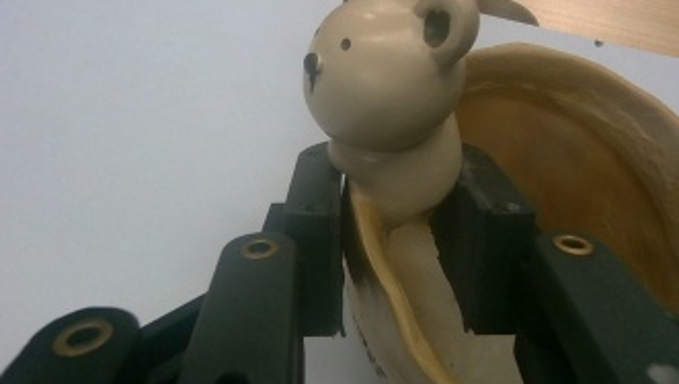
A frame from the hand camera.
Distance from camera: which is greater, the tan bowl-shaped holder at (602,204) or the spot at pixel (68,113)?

The spot at pixel (68,113).

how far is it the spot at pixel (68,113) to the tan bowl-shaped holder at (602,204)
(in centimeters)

21.2 cm.

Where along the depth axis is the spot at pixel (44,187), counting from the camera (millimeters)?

181 mm.

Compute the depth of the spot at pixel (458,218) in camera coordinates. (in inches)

3.4 in.

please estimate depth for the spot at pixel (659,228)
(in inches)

4.3 in.

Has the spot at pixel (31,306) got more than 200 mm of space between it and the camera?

No.

